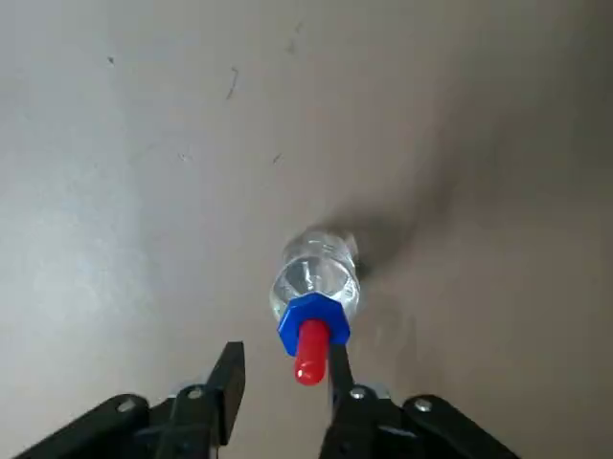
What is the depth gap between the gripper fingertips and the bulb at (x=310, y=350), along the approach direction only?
0.4 in
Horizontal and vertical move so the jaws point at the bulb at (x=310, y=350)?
right by 0.4 in, up by 0.0 in
